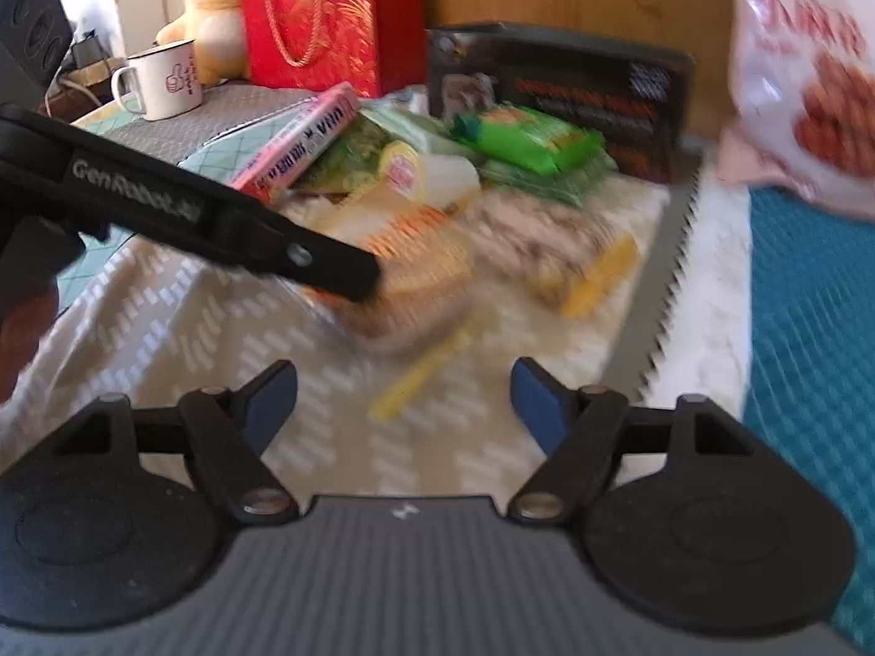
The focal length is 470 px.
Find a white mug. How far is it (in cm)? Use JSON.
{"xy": [169, 90], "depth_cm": 46.8}
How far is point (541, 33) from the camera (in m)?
0.36
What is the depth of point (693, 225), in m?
0.22
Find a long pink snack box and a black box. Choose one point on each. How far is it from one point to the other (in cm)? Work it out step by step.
Long pink snack box: pixel (293, 149), depth: about 26.8 cm
Black box: pixel (622, 90), depth: about 26.0 cm
Difference across the image: about 21.0 cm
Depth difference = 26.8 - 26.0 = 0.8 cm
Total distance = sqrt(difference across the image^2 + depth difference^2) = sqrt(21.0^2 + 0.8^2) = 21.0 cm
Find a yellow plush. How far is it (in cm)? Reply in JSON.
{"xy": [214, 19], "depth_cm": 51.3}
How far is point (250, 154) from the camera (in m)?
0.34
